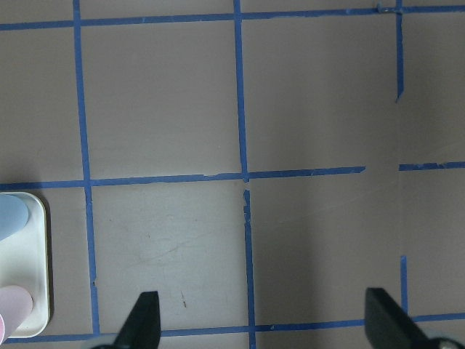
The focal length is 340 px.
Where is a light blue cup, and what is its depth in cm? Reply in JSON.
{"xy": [11, 217], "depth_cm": 45.9}
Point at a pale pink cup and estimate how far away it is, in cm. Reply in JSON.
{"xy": [11, 305], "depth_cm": 46.0}
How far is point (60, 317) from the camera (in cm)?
51.9
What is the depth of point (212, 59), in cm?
50.8
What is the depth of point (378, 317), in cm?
13.2
